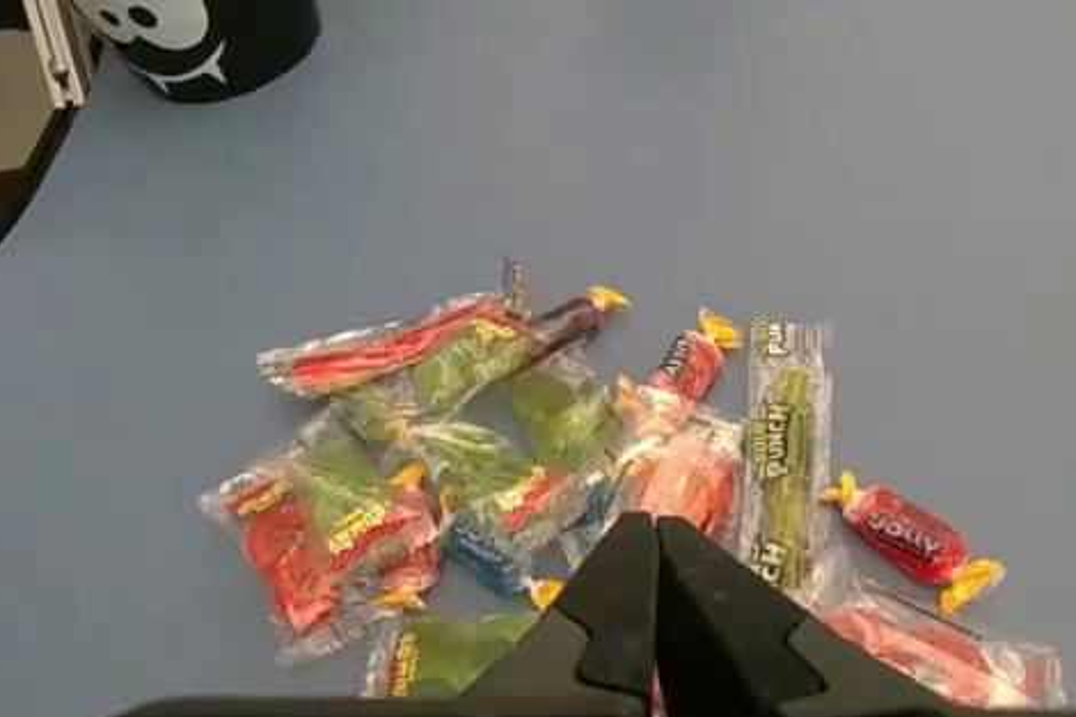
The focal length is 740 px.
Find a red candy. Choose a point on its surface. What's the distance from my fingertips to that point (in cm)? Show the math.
Where the fingertips would meet: pixel (663, 543), depth ≈ 10.9 cm
Red candy: pixel (914, 539), depth ≈ 21.6 cm
Forward = object depth - fingertip depth = 21.6 - 10.9 = 10.7 cm
Right of the fingertips ≈ 8.4 cm
Down from the fingertips ≈ 1.7 cm
Distance = √(forward² + right² + down²) = √(10.7² + 8.4² + 1.7²) = 13.7 cm
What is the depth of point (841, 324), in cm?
27.0
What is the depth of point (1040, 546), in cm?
21.6
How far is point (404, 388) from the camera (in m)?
0.26
